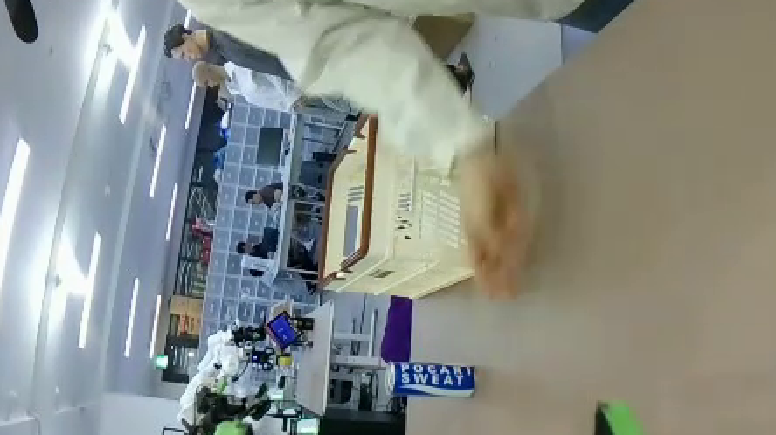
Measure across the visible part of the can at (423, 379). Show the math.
Actual size ≈ 13.7 cm
Opposite edges: (391, 378), (474, 381)
Size in the image = √((474 - 391)² + (381 - 378)²) = 83 px
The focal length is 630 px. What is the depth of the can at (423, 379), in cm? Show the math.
Depth = focal length · actual size / size in the image = 630 · 13.7 / 83 = 104.0 cm
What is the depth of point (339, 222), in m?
1.275
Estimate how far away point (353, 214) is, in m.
1.275
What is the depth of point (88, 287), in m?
4.793
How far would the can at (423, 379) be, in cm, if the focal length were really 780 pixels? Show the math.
Depth = focal length · actual size / size in the image = 780 · 13.7 / 83 = 128.7 cm
